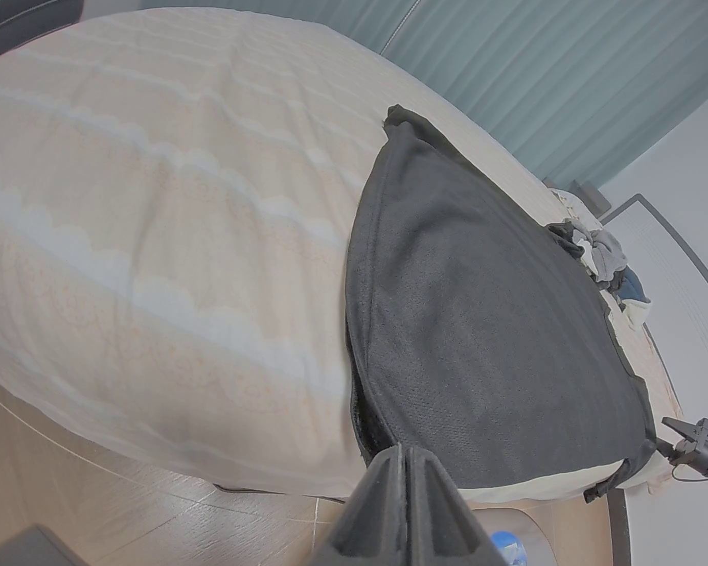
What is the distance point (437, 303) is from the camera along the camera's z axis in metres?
0.156

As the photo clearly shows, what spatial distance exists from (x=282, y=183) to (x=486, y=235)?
8.06 inches

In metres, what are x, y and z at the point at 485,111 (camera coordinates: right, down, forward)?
(0.728, -1.052, 1.321)

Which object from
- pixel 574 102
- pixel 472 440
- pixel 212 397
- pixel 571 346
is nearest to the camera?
pixel 212 397

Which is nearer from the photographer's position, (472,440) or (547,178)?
(472,440)

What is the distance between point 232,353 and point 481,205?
1.046 feet

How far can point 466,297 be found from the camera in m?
0.174

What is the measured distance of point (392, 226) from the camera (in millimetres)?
180

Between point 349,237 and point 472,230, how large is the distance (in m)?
0.145

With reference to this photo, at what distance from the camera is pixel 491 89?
122.1 cm

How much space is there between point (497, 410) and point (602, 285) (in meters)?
0.714

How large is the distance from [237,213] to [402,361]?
0.362 ft

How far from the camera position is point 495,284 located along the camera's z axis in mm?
205

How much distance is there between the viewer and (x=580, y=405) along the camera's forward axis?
0.171 meters

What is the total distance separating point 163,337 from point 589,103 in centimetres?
209.0

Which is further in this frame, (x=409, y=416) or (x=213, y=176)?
(x=213, y=176)

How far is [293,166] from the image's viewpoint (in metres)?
0.178

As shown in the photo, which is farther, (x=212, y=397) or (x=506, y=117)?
(x=506, y=117)

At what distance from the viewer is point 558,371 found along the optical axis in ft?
0.595

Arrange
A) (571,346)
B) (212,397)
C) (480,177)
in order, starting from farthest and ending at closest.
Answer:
(480,177) → (571,346) → (212,397)

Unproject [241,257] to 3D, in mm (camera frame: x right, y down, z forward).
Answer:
(-51, -12, 119)

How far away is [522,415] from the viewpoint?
5.34 inches

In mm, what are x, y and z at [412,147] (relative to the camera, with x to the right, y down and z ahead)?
(63, -159, 290)
